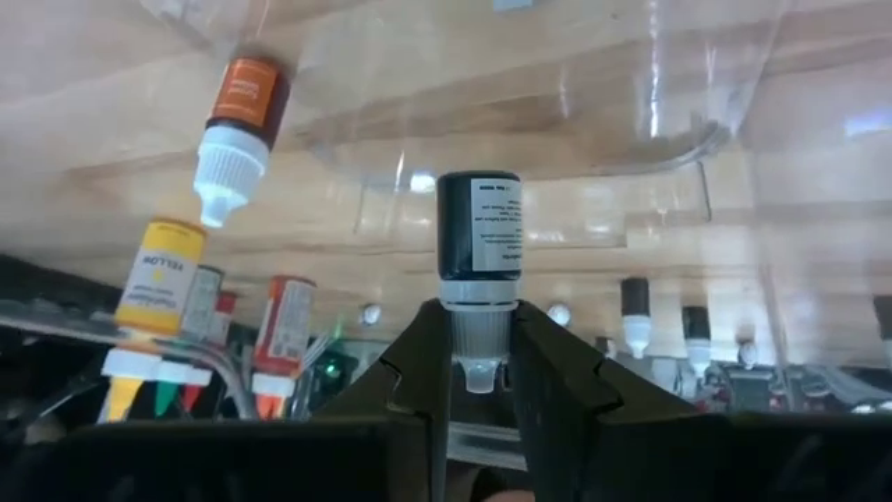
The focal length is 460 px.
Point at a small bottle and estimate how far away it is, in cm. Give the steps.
Location: (478, 194)
Edge pixels: (478, 171), (482, 392)
Size in pixels = √((482 - 478)² + (392 - 171)²) = 221 px
Real size ≈ 4.7 cm
Depth = focal length × real size / size in pixels = 460 × 4.7 / 221 = 9.8 cm
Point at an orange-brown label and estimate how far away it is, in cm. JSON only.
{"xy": [248, 81], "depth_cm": 13.0}
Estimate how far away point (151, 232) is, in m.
0.278
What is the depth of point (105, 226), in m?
0.312
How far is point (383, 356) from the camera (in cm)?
7.6
